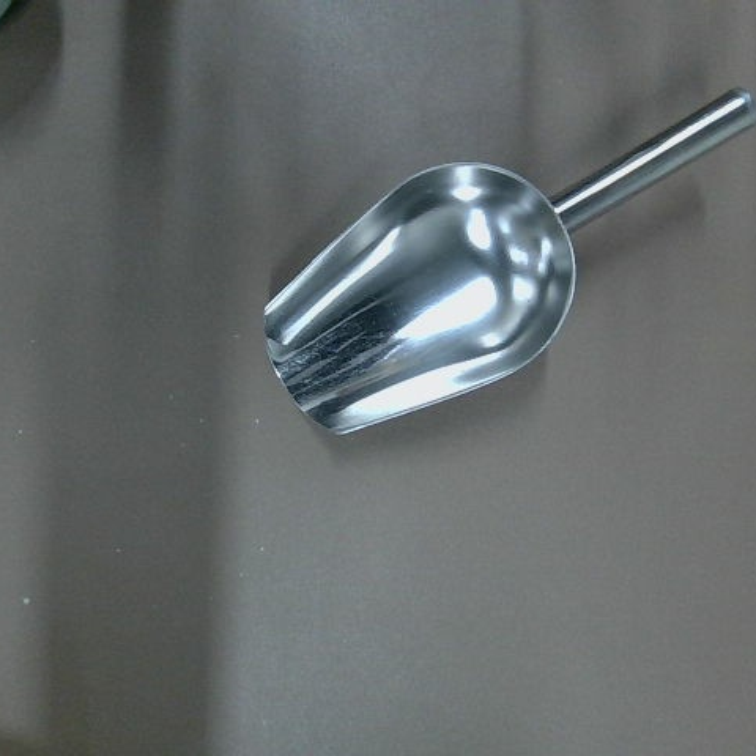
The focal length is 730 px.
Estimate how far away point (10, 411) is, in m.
0.35
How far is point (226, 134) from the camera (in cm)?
35.5
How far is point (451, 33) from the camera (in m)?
0.36
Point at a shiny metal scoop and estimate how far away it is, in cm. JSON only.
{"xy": [443, 292], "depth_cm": 33.1}
